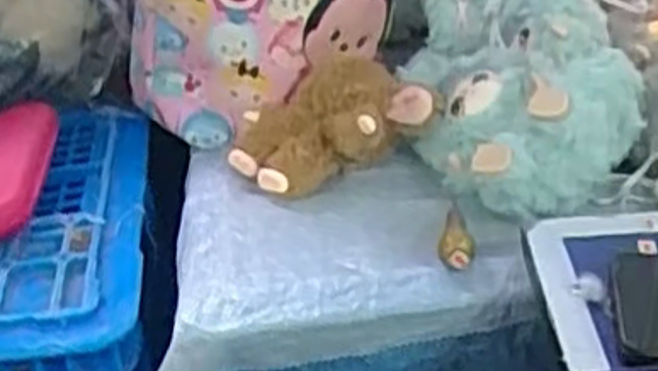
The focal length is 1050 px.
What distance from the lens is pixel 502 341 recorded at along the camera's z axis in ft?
1.93

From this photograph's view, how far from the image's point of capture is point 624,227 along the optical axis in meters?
0.58

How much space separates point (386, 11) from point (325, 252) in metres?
0.20

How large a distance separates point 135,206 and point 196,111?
86mm

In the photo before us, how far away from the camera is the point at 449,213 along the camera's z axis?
62.7cm

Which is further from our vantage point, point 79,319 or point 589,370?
point 79,319

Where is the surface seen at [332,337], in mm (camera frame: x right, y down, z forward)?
(2, 83, 577)

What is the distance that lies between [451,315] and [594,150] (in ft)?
0.45

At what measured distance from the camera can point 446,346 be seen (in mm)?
585

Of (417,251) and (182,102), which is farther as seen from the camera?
(182,102)

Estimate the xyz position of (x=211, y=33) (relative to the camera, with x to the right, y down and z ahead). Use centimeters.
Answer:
(-7.7, -10.0, 69.2)

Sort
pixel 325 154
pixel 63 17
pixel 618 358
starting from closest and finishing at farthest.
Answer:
pixel 618 358
pixel 325 154
pixel 63 17

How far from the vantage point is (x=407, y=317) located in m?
0.58

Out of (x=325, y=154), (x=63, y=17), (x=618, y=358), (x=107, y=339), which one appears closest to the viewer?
(x=618, y=358)

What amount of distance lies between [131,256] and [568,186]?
0.27m

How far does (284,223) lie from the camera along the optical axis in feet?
2.12

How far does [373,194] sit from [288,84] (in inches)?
3.86

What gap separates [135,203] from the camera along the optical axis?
0.68 metres

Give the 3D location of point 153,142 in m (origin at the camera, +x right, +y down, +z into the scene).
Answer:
(-0.126, -0.031, 0.761)

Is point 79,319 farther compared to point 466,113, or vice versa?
point 466,113

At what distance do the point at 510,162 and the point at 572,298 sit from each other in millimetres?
113

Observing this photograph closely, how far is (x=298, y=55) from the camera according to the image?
2.292 feet

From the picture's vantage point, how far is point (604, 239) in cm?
57.0
